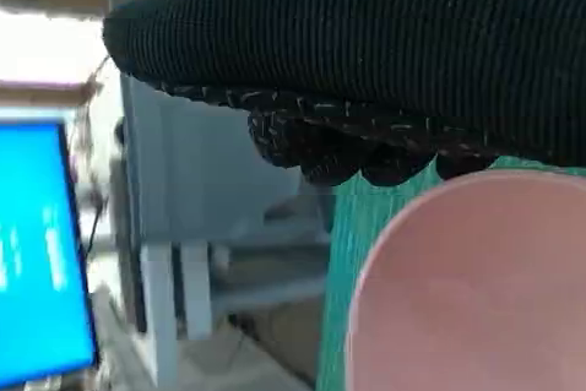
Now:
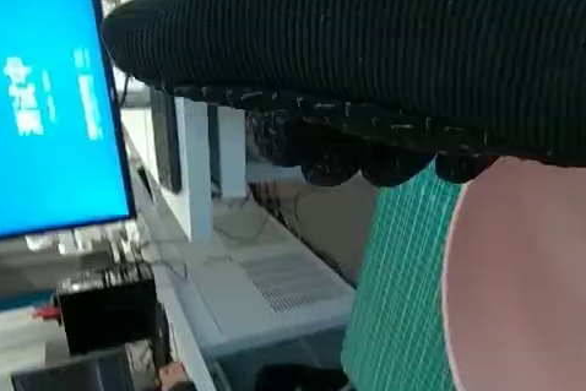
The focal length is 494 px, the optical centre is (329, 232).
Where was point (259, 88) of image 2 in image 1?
on the gripper
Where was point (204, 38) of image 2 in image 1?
on the gripper
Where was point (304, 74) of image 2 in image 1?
on the gripper
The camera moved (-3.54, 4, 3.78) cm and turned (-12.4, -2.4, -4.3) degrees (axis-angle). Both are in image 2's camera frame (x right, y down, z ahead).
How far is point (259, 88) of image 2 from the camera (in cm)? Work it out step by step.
In image 1: it moves with the camera, so can't triangulate
Estimated depth ≈ 7.5 cm
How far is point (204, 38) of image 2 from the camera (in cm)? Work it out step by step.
In image 1: it moves with the camera, so can't triangulate
Estimated depth ≈ 7.6 cm
